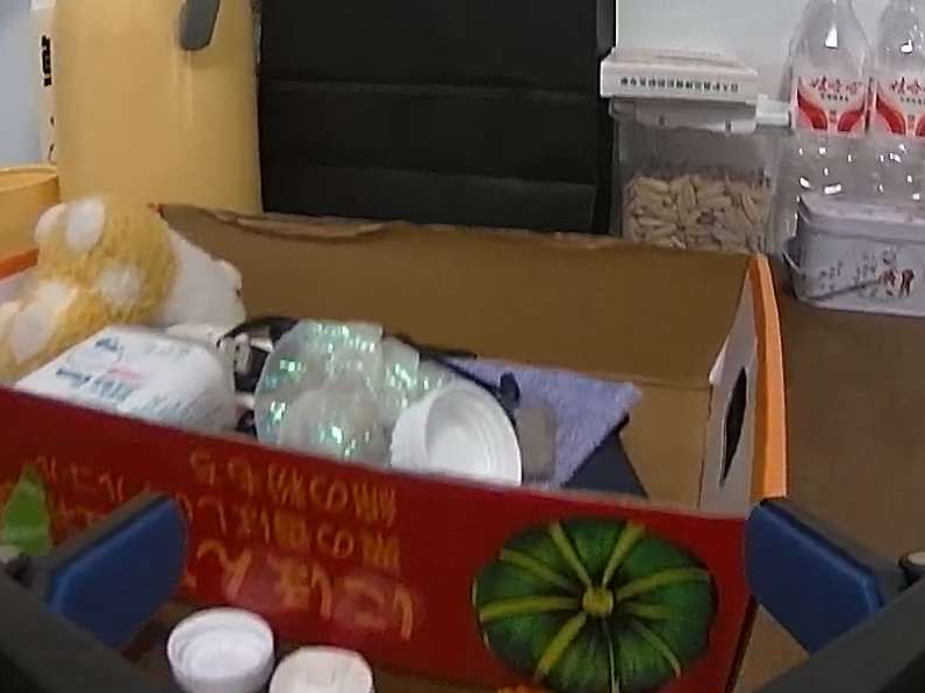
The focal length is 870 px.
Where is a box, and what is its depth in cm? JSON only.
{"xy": [351, 577], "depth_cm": 21.6}
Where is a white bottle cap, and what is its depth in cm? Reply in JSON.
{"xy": [220, 652], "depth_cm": 21.6}
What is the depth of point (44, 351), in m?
0.315
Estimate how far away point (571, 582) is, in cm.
19.6
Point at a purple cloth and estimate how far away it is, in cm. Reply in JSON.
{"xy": [583, 391], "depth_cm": 31.3}
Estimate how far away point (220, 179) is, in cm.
53.0
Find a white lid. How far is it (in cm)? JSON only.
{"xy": [458, 434], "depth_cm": 24.7}
